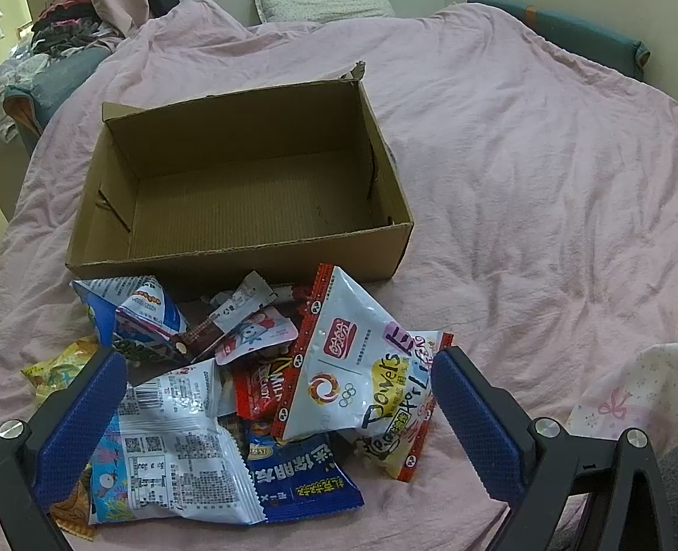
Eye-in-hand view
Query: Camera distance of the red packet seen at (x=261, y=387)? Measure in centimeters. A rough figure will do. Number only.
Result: 24
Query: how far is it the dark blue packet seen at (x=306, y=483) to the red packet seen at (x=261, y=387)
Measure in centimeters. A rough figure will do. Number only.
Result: 7
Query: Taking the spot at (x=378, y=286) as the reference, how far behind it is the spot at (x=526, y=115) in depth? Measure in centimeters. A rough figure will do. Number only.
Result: 24
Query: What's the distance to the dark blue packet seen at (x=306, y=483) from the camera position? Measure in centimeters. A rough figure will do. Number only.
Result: 20
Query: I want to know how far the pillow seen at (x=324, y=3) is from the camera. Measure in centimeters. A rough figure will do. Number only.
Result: 132
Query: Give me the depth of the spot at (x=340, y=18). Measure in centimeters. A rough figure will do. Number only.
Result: 130
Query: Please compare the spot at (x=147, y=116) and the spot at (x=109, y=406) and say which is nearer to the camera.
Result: spot at (x=109, y=406)
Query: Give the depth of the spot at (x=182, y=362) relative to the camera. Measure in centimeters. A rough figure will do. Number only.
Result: 25
